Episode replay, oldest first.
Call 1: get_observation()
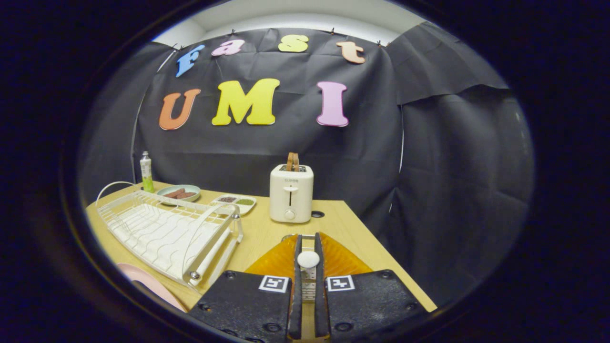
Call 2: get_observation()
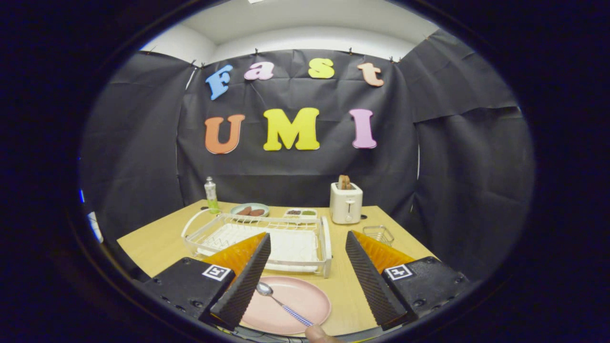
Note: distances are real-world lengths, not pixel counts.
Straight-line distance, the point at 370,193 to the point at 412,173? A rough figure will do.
36 centimetres
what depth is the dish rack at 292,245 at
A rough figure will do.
43 centimetres
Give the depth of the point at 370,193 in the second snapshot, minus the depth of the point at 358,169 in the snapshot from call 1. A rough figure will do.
19 centimetres
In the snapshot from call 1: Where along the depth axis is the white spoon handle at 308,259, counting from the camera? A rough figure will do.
9 centimetres
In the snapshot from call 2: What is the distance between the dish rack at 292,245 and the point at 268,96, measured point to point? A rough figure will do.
100 centimetres
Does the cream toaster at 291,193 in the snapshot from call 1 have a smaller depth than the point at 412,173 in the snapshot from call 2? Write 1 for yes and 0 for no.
1
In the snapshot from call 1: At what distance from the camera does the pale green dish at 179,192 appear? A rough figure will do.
48 centimetres
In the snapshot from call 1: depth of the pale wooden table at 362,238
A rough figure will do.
35 centimetres
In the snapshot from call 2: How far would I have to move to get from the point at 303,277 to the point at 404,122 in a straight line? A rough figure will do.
116 centimetres
